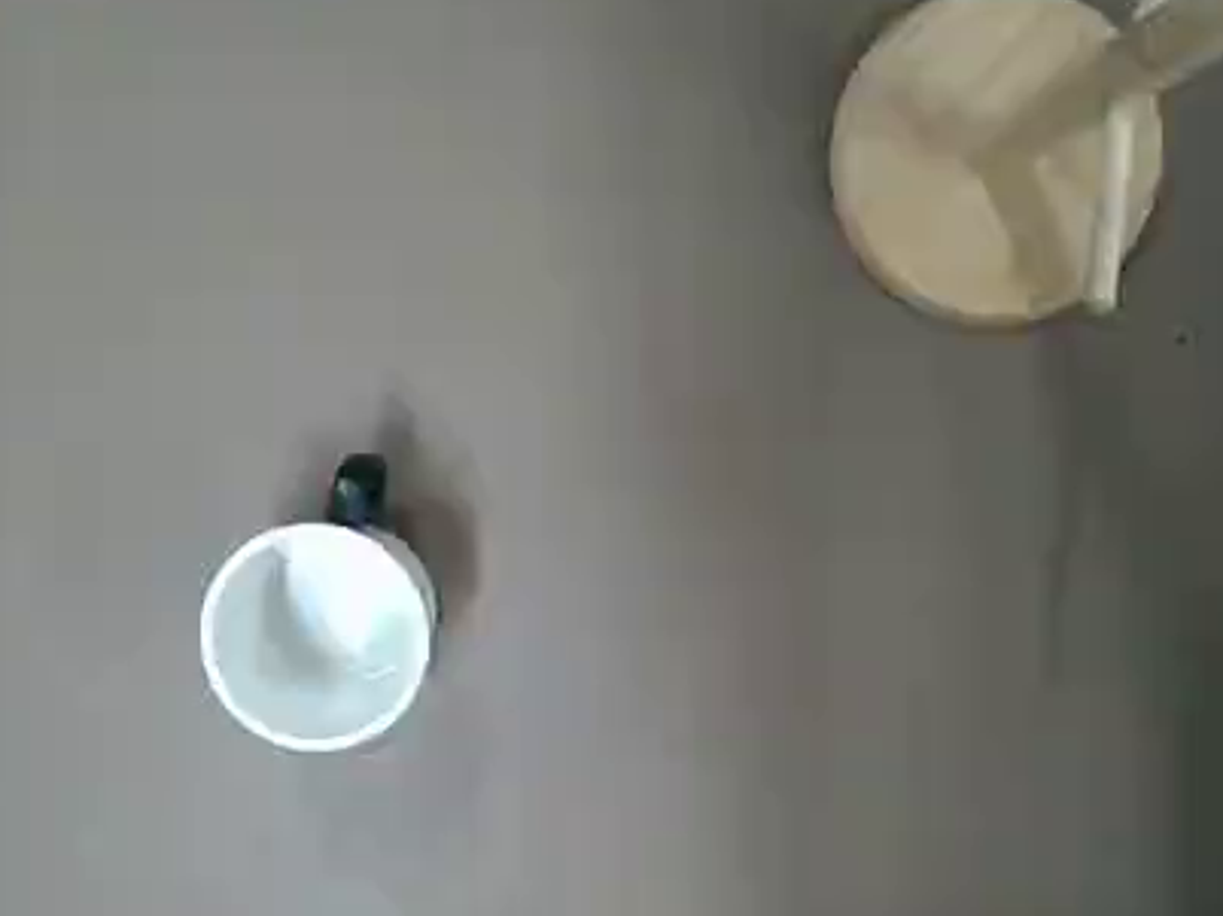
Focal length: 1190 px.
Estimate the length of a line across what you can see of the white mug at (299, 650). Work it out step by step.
Real size: about 10.3 cm
Edges: (229, 708), (415, 555)
Size in pixels = sqrt((415 - 229)^2 + (708 - 555)^2) = 241 px
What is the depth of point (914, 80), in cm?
53.7
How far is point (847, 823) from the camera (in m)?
0.59
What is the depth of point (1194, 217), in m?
0.55
